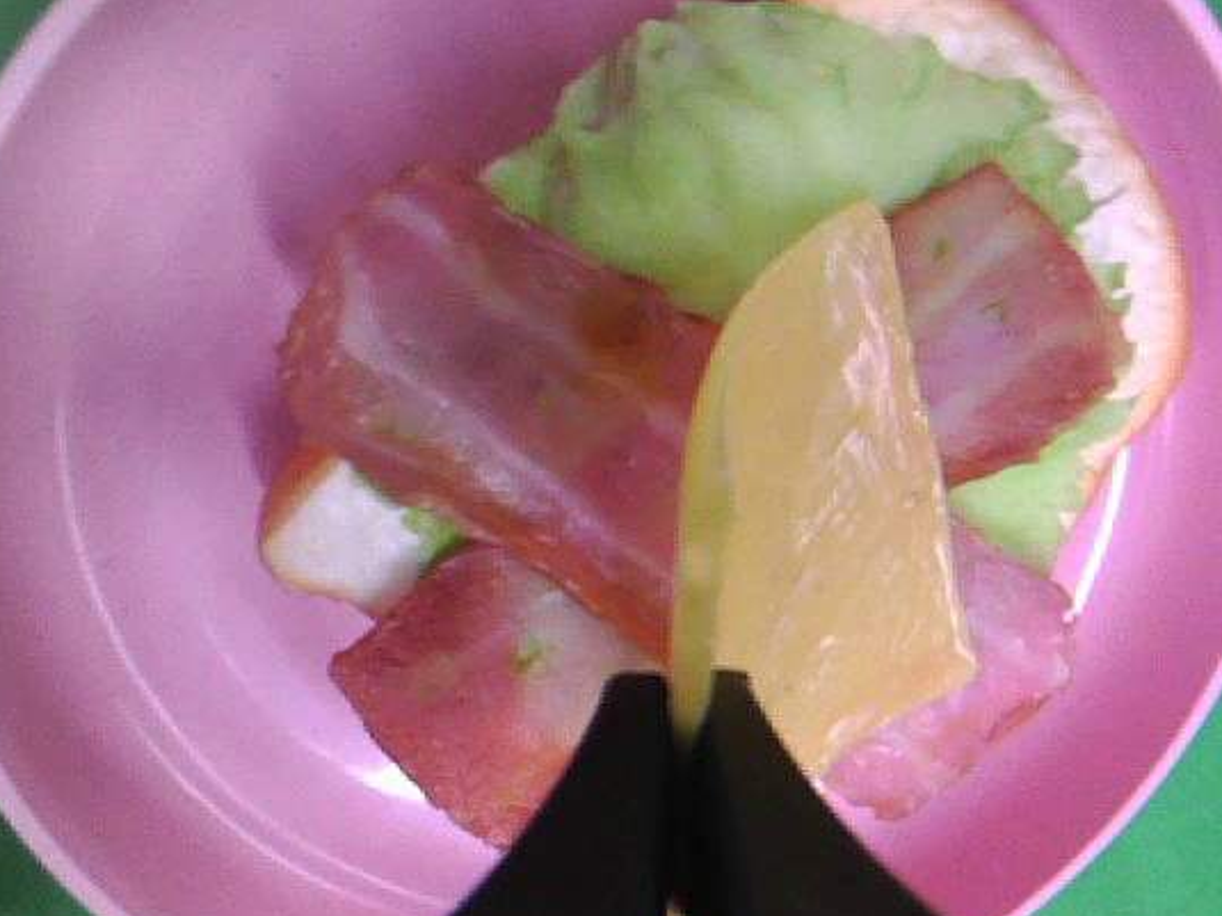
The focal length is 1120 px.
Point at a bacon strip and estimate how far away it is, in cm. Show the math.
Pixel: (1022, 348)
Opposite edges: (968, 175), (1045, 445)
Apparent size = √((1045 - 968)² + (445 - 175)²) = 281 px
Actual size ≈ 4.4 cm
Distance = focal length · actual size / apparent size = 1120 · 4.4 / 281 = 17.5 cm
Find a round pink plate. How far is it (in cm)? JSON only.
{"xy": [154, 174], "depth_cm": 15.3}
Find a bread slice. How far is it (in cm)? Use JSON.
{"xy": [336, 540], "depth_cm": 16.4}
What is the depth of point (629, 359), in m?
0.154
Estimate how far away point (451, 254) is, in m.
0.146
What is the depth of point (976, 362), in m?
0.169
